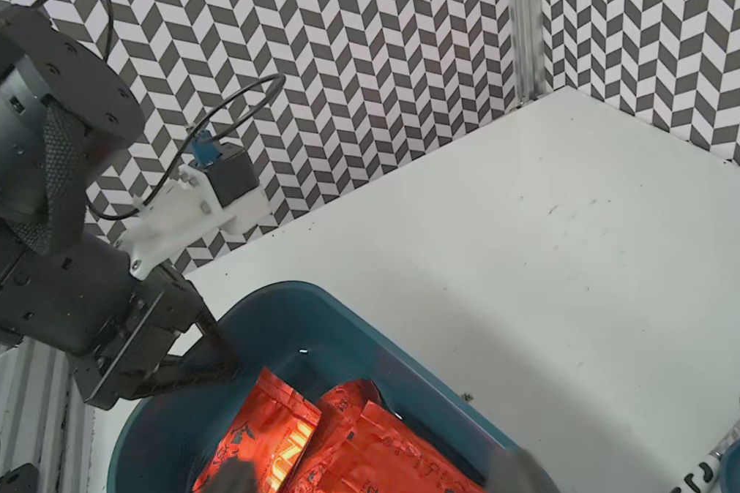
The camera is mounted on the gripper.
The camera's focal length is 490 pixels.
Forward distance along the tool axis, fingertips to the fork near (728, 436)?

approximately 16.3 centimetres

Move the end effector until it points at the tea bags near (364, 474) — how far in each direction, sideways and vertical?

1.5 centimetres right, then 18.1 centimetres down

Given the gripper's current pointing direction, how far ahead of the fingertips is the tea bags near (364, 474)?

approximately 12.4 centimetres

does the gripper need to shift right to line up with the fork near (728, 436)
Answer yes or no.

yes

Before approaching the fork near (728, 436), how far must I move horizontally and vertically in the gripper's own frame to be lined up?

26.0 centimetres right, then 19.8 centimetres down

